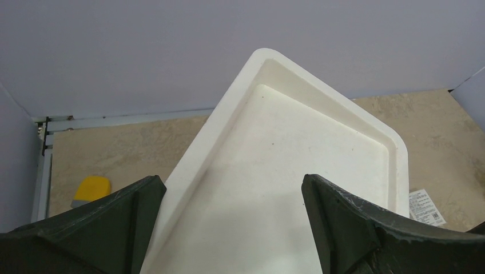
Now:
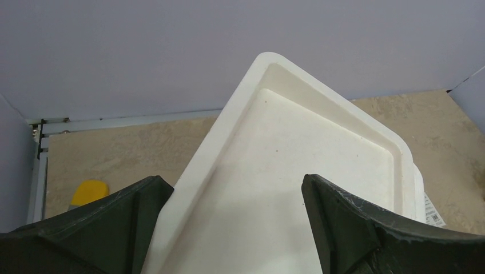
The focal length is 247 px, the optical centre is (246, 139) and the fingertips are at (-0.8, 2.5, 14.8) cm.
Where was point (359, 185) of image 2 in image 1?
[354, 179]
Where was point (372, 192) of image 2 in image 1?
[367, 185]
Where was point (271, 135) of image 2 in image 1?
[268, 129]
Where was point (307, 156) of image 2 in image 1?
[303, 149]
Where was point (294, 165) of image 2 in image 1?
[290, 158]
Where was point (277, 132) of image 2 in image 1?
[270, 125]
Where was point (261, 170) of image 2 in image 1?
[257, 162]
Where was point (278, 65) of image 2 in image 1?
[274, 61]
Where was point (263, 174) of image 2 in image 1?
[259, 166]
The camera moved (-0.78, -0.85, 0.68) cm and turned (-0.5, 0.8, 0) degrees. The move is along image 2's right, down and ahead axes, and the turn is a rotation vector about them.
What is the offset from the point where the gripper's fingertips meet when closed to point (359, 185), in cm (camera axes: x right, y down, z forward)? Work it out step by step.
In image 1: (354, 179)
Lens distortion: small, but the shift is too small to rely on once the turn is undone
Estimated depth ~ 24.2 cm
Right of the camera ~ 11.2 cm
Down from the camera ~ 4.6 cm
Offset = (right, down, depth) - fingertips = (11.2, 4.6, 24.2) - (-0.8, 2.5, 14.8) = (12.0, 2.1, 9.4) cm
Would closing now pinch that exact spot? no
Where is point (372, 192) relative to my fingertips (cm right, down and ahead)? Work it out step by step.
In image 1: (367, 185)
Lens distortion: small, but the shift is too small to rely on once the turn is undone
Estimated depth ~ 24.3 cm
Right of the camera ~ 12.6 cm
Down from the camera ~ 5.3 cm
Offset = (right, down, depth) - fingertips = (12.6, 5.3, 24.3) - (-0.8, 2.5, 14.8) = (13.4, 2.8, 9.5) cm
Would closing now pinch that exact spot? no
